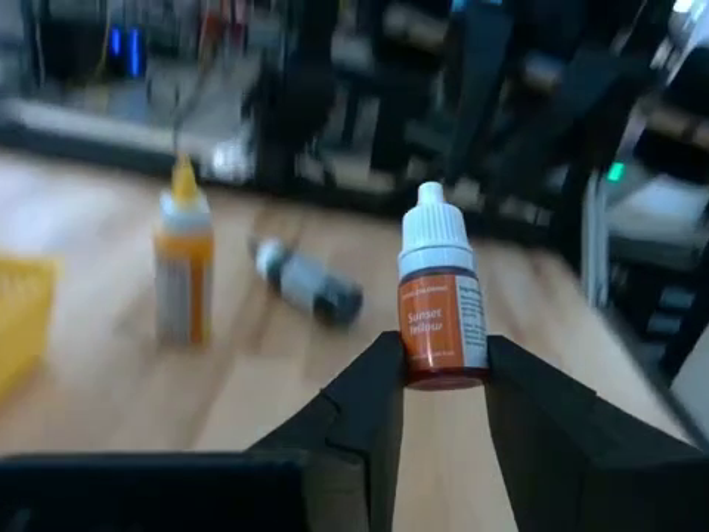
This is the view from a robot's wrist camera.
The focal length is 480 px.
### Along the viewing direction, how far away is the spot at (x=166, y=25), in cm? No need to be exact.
446

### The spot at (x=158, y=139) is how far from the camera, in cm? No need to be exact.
65

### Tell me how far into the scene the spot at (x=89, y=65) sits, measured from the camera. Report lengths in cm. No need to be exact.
408

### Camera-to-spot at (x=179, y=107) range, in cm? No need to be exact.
399

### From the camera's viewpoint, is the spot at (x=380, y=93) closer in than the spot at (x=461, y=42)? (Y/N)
N.

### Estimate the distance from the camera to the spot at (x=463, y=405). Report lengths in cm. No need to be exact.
31

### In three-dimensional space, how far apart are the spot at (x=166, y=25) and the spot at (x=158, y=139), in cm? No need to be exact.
452

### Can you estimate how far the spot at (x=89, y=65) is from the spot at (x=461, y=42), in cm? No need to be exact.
470

